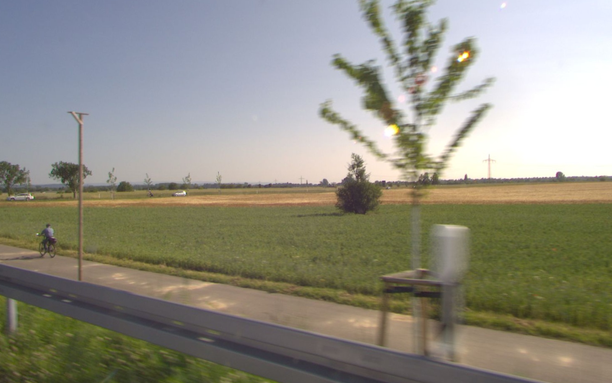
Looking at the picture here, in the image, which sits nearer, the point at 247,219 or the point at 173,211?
the point at 247,219

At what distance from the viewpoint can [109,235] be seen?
92.6 ft

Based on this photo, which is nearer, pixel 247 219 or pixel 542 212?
pixel 247 219

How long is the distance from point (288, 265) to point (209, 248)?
6.86m

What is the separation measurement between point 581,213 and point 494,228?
19486 millimetres

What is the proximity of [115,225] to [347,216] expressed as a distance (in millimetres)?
20579

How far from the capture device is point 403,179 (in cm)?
449

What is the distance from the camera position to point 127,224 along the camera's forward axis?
1368 inches

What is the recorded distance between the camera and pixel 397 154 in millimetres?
4553

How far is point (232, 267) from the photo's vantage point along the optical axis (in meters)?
16.8

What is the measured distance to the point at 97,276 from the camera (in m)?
16.4

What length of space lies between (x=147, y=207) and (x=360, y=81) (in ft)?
180

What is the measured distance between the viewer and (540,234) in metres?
23.7

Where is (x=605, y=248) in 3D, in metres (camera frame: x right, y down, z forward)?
(13.20, 2.44, 18.39)

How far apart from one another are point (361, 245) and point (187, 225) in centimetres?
1818

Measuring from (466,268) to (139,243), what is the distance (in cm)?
1783

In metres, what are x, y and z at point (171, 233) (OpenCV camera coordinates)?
(-9.46, 2.85, 28.80)

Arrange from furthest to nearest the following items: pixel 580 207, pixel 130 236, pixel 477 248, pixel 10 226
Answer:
1. pixel 580 207
2. pixel 10 226
3. pixel 130 236
4. pixel 477 248

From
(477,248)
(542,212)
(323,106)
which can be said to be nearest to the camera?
(323,106)

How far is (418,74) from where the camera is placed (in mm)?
4531

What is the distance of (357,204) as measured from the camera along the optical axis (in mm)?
43608

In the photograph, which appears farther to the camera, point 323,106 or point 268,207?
point 268,207

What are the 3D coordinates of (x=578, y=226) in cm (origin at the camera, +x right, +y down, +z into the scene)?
(1843, 229, 2817)
